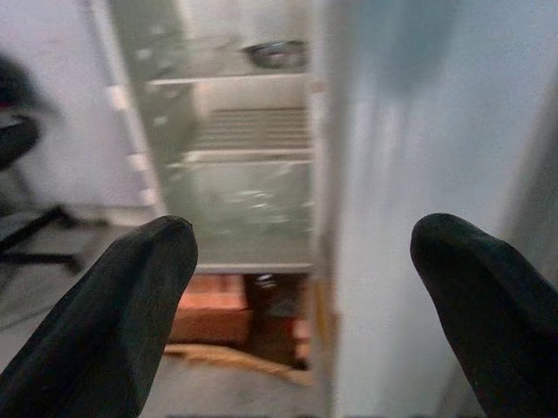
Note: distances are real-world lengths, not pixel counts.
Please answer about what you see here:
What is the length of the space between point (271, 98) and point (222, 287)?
0.50 meters

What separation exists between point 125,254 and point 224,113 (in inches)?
34.89

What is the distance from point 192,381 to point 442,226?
903 mm

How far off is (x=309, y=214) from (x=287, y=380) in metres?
0.40

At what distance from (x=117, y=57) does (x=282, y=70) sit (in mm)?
277

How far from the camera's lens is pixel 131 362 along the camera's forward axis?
0.215ft

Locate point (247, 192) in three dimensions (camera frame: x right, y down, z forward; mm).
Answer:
(-80, -42, 833)

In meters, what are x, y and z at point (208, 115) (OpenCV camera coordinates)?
(-0.186, -0.242, 0.908)

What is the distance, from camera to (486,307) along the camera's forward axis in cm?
7.2

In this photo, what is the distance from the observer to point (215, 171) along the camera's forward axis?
0.81m

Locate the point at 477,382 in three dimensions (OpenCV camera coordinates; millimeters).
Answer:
(41, 36, 74)

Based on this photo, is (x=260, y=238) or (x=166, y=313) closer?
(x=166, y=313)

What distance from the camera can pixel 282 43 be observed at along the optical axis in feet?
2.17

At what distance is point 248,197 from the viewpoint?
839mm

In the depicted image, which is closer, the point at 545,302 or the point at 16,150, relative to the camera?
the point at 545,302

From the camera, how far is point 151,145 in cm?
68.2

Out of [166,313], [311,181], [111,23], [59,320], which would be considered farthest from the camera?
[311,181]

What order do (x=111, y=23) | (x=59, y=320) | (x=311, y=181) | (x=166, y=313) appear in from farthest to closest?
(x=311, y=181) → (x=111, y=23) → (x=166, y=313) → (x=59, y=320)

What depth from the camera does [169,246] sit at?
8.3 centimetres

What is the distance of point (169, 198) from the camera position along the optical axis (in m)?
0.78

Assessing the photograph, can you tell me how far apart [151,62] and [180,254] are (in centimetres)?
68.4

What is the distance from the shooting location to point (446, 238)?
3.33 inches

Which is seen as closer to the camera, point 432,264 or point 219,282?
point 432,264
